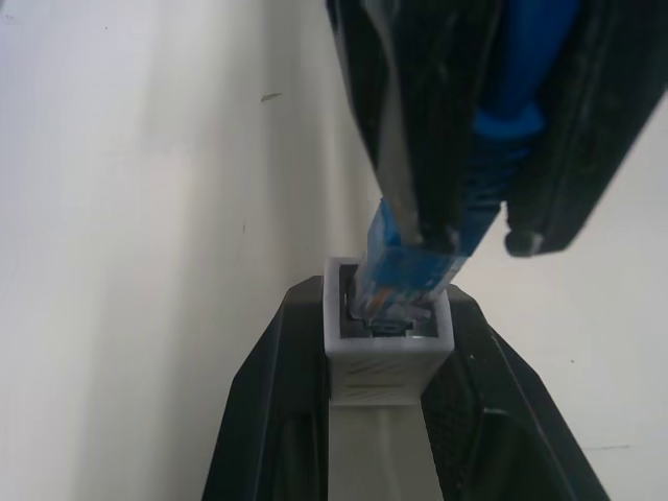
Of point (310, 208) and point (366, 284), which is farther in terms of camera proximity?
point (310, 208)

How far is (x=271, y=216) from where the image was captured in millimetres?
115

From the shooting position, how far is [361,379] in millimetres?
74

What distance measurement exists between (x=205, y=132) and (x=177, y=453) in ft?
0.298

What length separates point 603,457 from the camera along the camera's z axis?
0.086m

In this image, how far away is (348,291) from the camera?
0.231ft

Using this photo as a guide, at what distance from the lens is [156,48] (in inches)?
5.63

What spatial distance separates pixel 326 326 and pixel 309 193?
0.191 ft

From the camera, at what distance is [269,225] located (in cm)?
11.4

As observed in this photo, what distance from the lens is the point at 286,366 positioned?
6.2cm

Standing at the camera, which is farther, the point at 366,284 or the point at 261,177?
the point at 261,177

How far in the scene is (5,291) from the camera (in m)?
0.109

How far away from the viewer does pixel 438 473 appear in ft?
0.240

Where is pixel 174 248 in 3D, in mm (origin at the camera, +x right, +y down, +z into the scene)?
(-43, -1, 112)

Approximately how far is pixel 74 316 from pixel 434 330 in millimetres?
92

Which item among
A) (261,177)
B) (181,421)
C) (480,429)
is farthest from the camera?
(261,177)

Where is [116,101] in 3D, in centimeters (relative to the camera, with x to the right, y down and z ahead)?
(-7.2, -5.0, 13.5)

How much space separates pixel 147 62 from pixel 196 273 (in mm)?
83

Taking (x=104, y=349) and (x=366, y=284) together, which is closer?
(x=366, y=284)

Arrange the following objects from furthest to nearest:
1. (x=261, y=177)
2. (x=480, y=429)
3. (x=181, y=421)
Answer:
(x=261, y=177), (x=181, y=421), (x=480, y=429)

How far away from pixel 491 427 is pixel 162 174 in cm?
10.9

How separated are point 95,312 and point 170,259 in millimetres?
23

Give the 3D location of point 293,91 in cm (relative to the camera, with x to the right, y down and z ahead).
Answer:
(-1.3, -5.2, 13.3)
